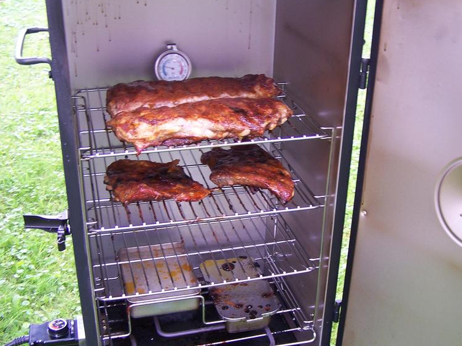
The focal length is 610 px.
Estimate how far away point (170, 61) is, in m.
1.043
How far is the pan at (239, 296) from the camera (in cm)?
118.4
